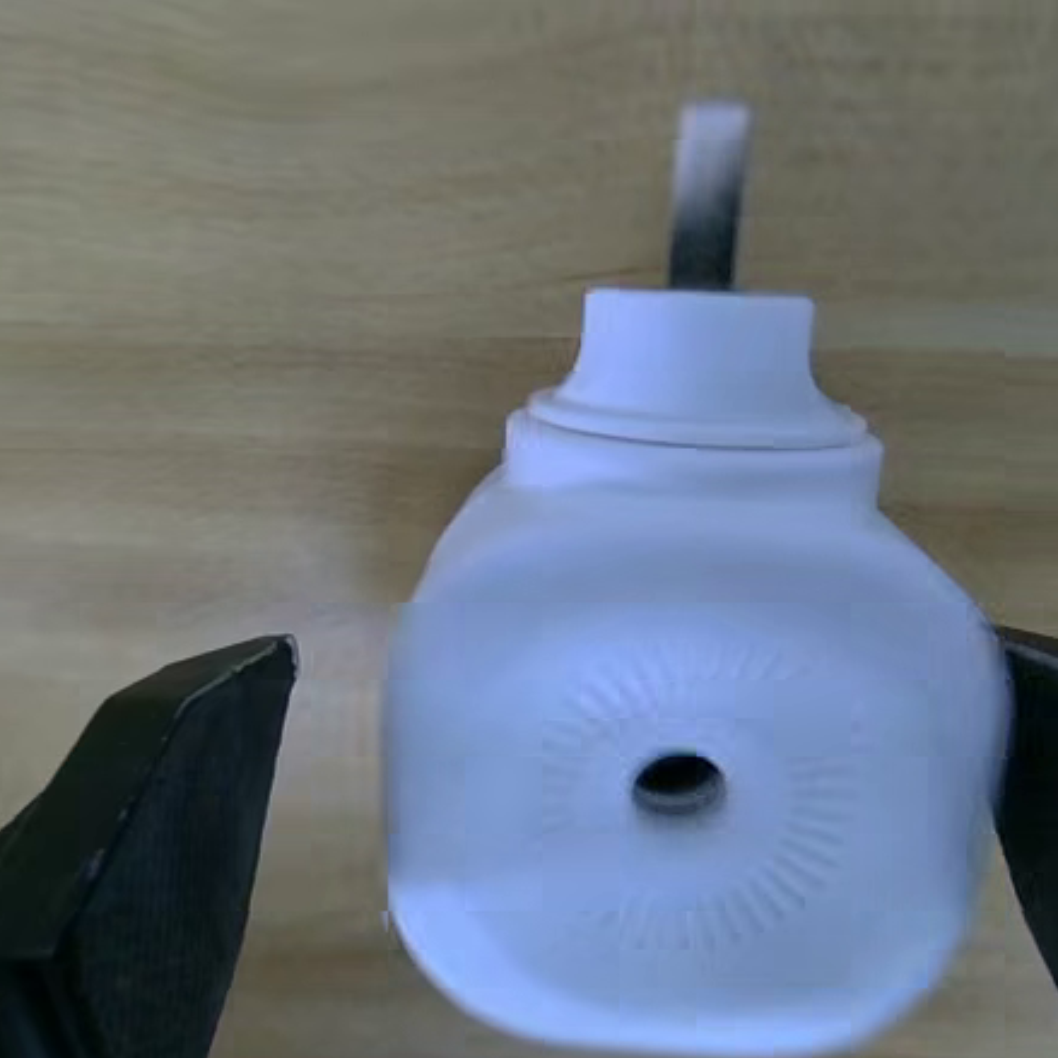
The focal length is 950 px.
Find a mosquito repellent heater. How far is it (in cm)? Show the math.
Pixel: (688, 782)
Edges: (663, 1054), (735, 293)
Apparent size = sqrt((735 - 663)^2 + (1054 - 293)^2) = 764 px
Real size: about 6.8 cm
Depth = focal length * real size / apparent size = 950 * 6.8 / 764 = 8.5 cm
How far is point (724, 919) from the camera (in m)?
0.083
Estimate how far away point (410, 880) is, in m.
0.086
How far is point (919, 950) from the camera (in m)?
0.082
